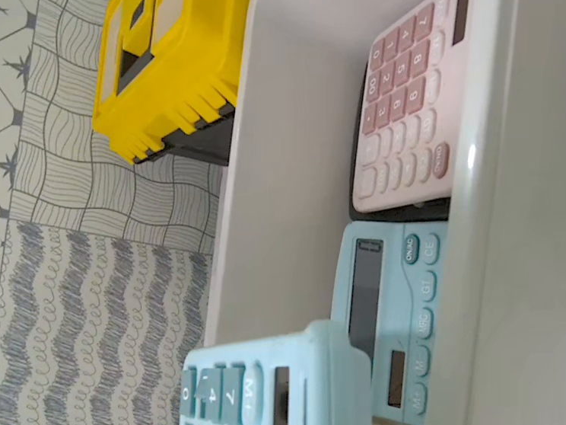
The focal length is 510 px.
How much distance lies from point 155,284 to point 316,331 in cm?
69.0

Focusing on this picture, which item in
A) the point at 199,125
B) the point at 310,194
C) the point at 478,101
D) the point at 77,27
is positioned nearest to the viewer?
the point at 478,101

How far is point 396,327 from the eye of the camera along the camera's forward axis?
1.033 ft

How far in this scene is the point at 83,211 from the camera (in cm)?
71.9

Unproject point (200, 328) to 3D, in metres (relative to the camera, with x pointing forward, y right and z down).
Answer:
(0.787, -0.124, 0.170)

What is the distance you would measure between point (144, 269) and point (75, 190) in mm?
131

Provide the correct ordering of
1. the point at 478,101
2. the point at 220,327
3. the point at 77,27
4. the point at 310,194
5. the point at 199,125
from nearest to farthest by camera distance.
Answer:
the point at 478,101 → the point at 220,327 → the point at 310,194 → the point at 199,125 → the point at 77,27

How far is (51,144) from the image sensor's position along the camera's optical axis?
709 millimetres

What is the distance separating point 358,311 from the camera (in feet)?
1.088

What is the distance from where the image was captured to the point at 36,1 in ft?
2.362

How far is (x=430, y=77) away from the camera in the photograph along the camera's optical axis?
304 mm

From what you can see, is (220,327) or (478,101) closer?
(478,101)

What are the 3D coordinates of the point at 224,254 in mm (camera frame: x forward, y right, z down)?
(344, -37, 28)

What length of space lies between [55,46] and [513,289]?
69.0 cm

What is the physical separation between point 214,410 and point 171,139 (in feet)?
1.423

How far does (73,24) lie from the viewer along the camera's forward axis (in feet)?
2.425

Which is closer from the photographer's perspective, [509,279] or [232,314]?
[509,279]

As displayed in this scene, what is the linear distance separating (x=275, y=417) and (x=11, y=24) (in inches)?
28.16

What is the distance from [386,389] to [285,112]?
188mm

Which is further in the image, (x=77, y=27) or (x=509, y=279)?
(x=77, y=27)

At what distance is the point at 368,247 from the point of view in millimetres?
336

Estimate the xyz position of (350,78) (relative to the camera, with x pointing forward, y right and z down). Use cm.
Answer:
(39.3, 5.2, -9.0)

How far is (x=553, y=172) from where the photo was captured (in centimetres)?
21.5
